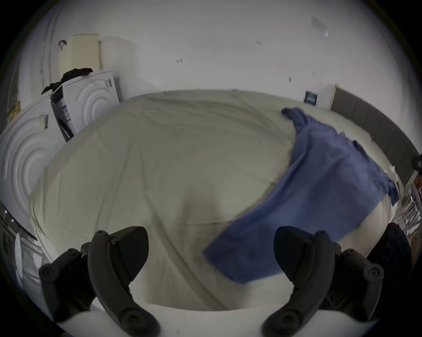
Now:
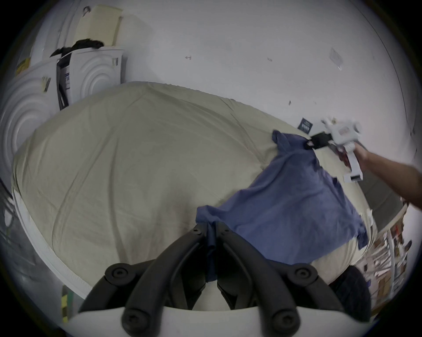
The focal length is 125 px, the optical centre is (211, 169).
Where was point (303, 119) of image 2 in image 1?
[307, 92]
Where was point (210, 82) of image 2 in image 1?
[208, 78]
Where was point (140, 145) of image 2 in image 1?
[168, 149]
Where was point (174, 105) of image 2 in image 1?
[185, 106]
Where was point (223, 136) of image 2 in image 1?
[245, 123]
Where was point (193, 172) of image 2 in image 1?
[234, 161]
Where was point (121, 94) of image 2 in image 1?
[125, 110]
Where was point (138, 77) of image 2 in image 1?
[135, 92]
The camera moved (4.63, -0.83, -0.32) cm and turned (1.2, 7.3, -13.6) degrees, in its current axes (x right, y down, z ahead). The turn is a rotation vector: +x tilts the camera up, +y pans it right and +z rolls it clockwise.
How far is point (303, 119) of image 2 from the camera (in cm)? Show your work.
Match in image 1: (307, 92)
Lens distortion: too large to triangulate
Estimated depth ≈ 99.0 cm
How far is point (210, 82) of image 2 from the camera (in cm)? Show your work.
Match in image 1: (208, 78)
Lens distortion: too large to triangulate
Estimated depth ≈ 88.4 cm
